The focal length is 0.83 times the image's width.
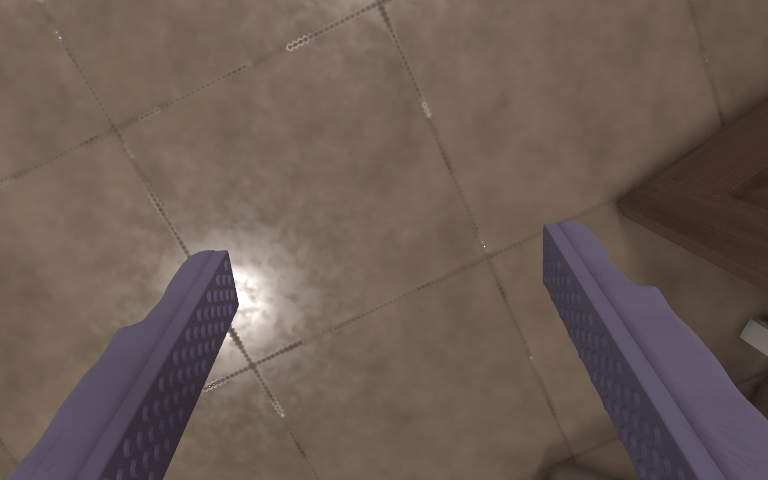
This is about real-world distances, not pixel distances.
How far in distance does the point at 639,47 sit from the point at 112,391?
1367 millimetres

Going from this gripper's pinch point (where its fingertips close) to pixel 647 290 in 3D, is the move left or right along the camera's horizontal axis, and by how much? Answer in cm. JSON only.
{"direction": "right", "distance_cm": 5.1}

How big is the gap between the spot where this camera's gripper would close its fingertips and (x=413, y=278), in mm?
1213

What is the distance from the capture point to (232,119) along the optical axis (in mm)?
1249

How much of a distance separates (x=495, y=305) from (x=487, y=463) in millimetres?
404

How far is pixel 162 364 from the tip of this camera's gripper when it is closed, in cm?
6.7

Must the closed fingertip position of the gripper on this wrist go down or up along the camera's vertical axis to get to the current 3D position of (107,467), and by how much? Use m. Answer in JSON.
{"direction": "down", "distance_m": 0.027}

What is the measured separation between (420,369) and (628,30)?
833 millimetres

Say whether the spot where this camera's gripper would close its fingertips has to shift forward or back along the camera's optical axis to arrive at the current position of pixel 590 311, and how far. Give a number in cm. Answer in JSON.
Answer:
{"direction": "back", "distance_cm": 4.3}

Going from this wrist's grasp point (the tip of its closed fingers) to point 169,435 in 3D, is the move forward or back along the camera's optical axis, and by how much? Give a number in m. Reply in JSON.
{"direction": "back", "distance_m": 0.050}

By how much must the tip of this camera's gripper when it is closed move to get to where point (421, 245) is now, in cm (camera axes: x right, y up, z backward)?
(7.9, -0.5, -119.0)

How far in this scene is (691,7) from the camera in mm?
1274

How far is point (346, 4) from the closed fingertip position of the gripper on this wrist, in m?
1.139

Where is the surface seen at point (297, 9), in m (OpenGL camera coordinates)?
(-0.163, 0.435, -1.205)

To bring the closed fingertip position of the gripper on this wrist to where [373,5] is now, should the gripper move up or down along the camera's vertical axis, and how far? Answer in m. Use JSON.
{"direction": "up", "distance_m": 0.453}

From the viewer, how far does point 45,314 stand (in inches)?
52.04

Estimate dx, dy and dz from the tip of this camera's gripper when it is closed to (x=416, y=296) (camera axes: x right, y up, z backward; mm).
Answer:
(70, -116, -1221)

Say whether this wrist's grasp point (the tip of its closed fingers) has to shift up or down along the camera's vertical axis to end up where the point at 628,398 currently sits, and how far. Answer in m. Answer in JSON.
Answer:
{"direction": "down", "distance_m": 0.020}

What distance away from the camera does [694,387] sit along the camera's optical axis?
97 millimetres

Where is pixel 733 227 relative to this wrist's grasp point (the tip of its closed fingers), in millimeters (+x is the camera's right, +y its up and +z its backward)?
(568, 27, -871)
